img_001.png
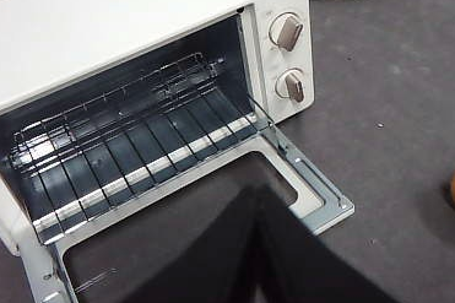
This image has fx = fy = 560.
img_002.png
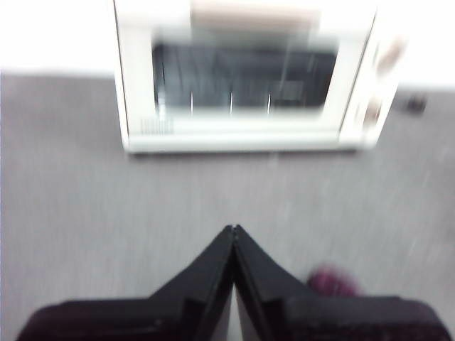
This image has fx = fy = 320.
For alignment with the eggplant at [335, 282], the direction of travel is right.
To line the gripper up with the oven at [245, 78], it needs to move 0.6 inches to the right.
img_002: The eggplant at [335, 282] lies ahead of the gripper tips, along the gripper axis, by 5.5 inches.
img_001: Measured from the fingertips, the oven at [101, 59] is 15.0 inches away.
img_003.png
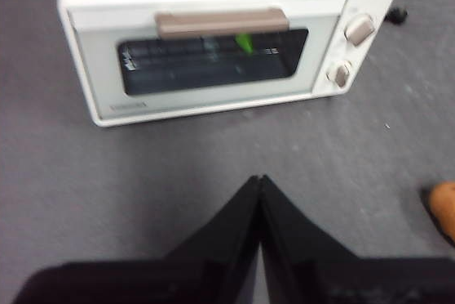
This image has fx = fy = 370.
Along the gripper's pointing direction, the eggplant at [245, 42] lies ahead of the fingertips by 13.7 inches.
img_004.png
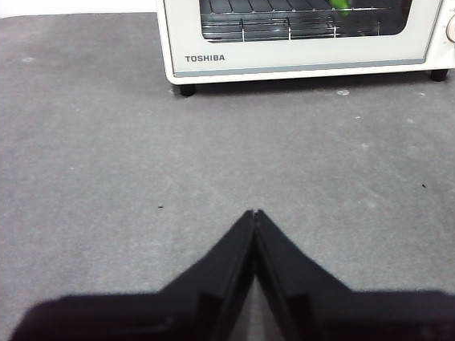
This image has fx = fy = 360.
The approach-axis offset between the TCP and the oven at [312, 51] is 12.2 inches.
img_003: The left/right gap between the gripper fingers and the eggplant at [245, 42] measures 0.7 inches to the left.
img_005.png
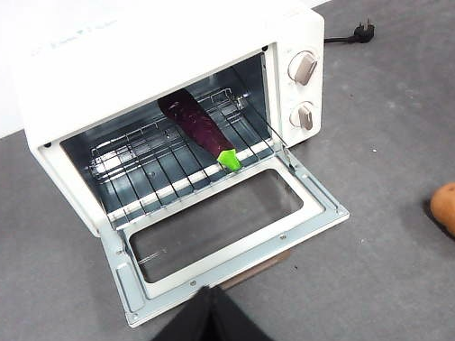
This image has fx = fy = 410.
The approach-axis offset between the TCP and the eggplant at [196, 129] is 17.2 inches.
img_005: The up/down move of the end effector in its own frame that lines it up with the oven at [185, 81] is 2.1 inches up.
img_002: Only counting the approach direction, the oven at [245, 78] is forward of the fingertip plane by 12.0 inches.
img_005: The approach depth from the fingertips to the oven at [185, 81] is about 14.3 inches.
